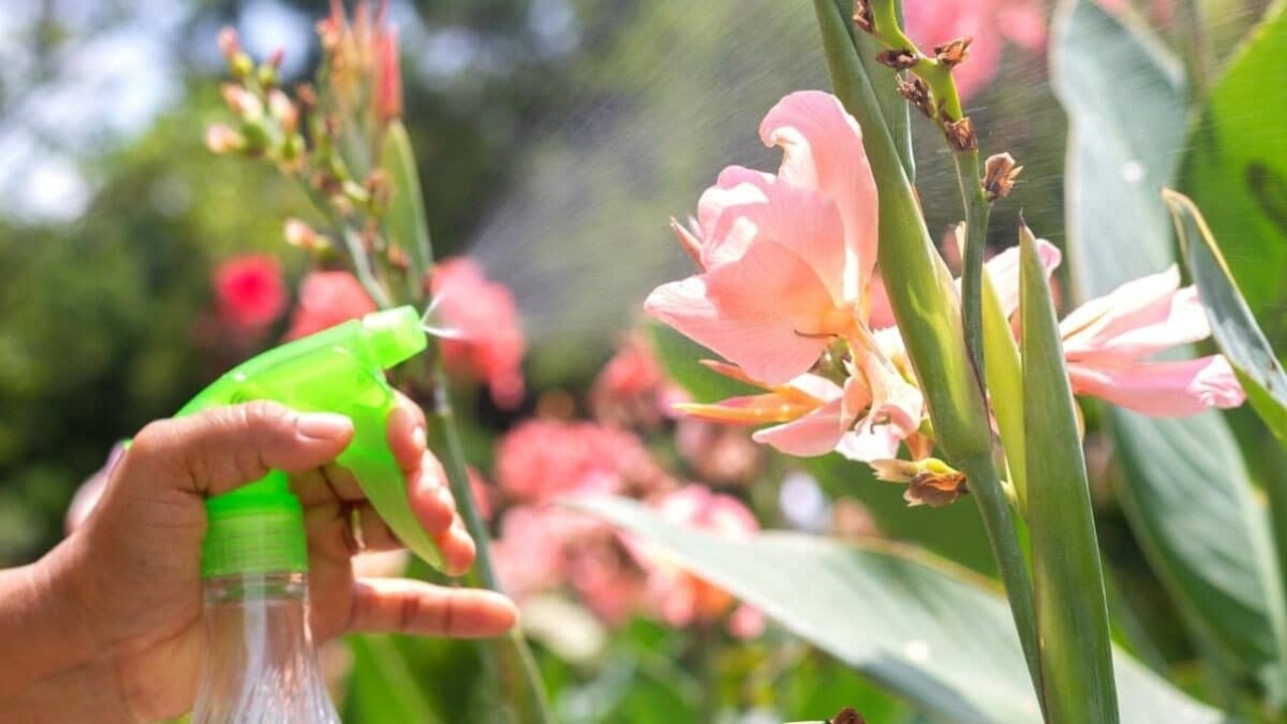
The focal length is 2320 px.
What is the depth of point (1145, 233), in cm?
106.0
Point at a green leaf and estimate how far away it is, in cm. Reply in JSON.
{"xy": [1062, 517], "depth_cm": 60.2}
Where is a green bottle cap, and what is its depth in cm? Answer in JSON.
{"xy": [255, 531], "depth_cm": 76.0}
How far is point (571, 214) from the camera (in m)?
0.77
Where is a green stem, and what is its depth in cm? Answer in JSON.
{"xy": [484, 572], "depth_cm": 95.0}
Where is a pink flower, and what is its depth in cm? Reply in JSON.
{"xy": [794, 283], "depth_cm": 62.3}
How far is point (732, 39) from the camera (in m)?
0.67
